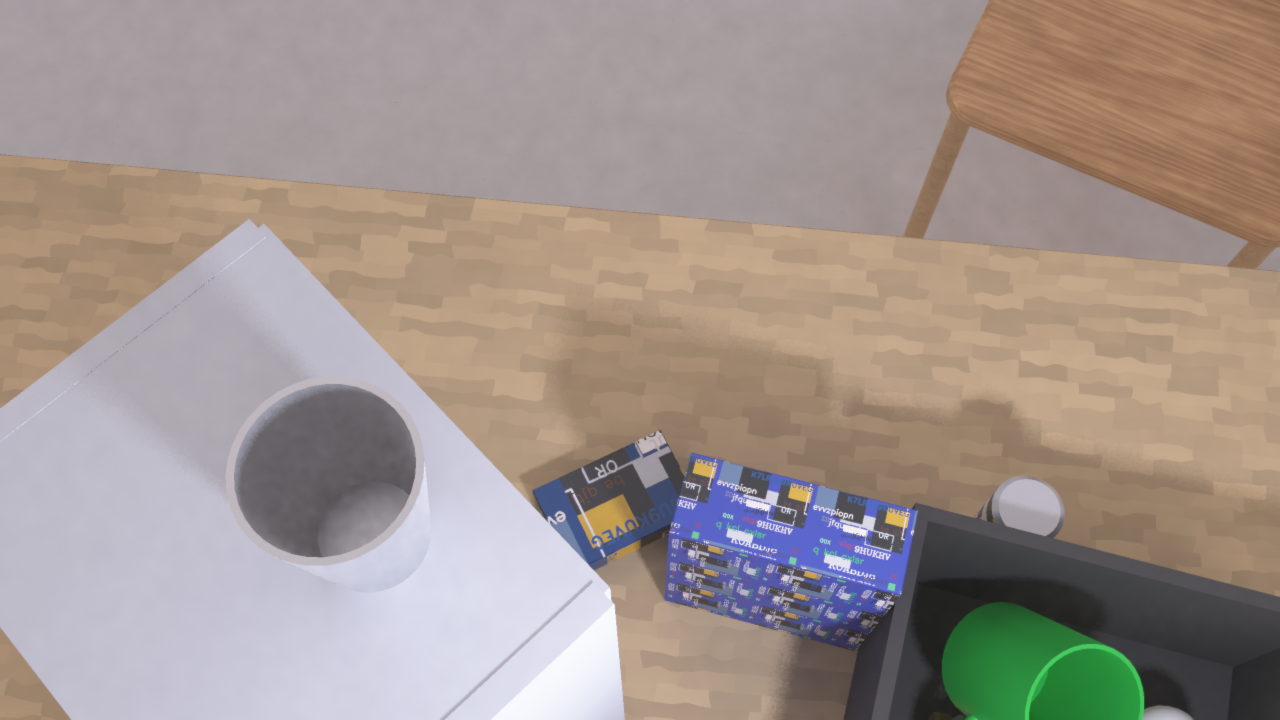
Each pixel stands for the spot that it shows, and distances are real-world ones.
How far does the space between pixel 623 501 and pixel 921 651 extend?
0.266 m

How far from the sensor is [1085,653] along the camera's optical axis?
952 millimetres

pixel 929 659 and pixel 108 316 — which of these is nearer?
pixel 929 659

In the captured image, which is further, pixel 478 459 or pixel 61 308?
pixel 61 308

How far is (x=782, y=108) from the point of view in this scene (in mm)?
2138

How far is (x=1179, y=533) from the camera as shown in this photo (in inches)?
43.92

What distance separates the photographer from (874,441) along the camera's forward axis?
1146 mm

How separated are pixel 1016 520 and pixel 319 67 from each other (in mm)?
1541

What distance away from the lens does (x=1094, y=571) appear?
0.948 metres

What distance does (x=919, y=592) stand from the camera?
109.4cm

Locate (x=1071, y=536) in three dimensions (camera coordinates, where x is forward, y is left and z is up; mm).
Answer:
(1115, -356, -146)

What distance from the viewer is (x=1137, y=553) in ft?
3.639

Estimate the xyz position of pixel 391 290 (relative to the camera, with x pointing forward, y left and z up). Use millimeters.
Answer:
(1201, 221, 62)

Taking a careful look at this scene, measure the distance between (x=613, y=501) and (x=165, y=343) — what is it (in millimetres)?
547

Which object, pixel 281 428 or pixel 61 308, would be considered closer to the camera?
pixel 281 428

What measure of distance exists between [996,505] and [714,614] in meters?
0.246

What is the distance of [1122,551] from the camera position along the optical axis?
43.70 inches
